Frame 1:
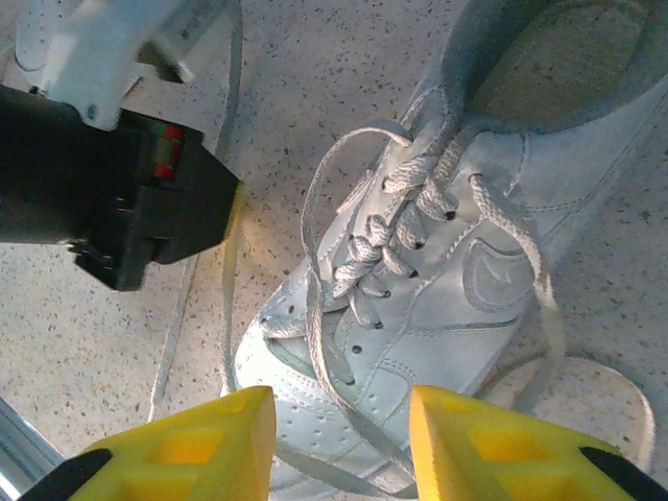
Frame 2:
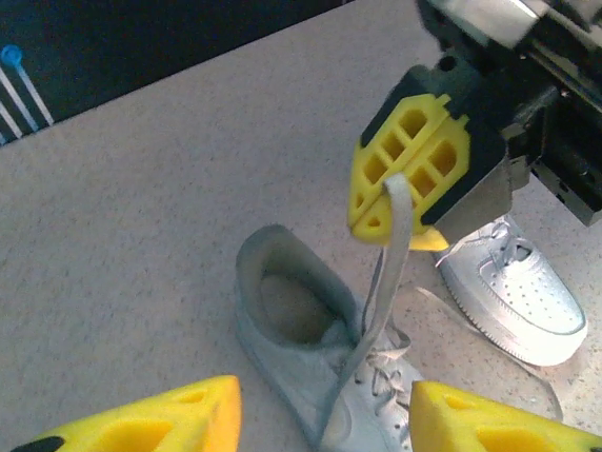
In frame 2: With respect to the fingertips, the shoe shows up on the right side of the frame.
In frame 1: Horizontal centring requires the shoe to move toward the left.
